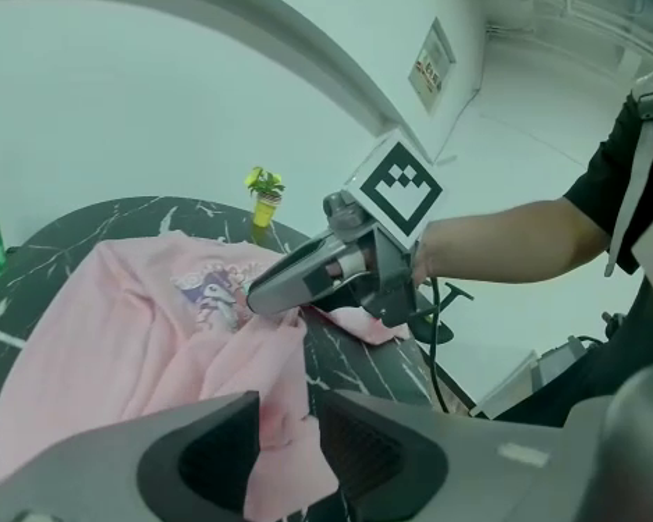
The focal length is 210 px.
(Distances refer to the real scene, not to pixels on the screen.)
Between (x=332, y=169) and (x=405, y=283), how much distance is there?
1.210 m

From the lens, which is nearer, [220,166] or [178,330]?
[178,330]

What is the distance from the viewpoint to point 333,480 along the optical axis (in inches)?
4.98

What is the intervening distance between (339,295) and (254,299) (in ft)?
0.284

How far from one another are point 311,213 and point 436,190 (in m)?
1.226

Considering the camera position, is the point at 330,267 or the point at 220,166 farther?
the point at 220,166

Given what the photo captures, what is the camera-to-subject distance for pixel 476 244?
0.190 m

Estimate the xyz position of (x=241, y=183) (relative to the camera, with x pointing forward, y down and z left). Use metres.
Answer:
(0.910, -0.374, 0.382)

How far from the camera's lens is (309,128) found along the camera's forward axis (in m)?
1.001

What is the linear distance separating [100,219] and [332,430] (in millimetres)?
510

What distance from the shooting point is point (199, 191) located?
78.5 cm

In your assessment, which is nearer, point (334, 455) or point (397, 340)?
point (334, 455)

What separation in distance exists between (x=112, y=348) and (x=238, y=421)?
15.8cm

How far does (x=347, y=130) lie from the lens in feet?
3.819

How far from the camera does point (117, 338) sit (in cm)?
12.7

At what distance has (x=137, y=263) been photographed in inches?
8.24

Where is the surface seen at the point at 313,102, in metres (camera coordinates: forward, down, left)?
(0.928, -0.780, 0.032)

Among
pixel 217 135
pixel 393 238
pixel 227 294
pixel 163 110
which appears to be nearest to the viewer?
pixel 393 238

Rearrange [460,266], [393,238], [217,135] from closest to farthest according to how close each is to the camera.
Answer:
1. [393,238]
2. [460,266]
3. [217,135]

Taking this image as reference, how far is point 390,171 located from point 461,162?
197.0 cm

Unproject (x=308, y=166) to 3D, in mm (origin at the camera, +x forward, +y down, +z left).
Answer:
(1129, -524, 87)

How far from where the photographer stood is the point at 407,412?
2.76 inches

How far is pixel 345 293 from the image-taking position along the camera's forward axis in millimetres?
212
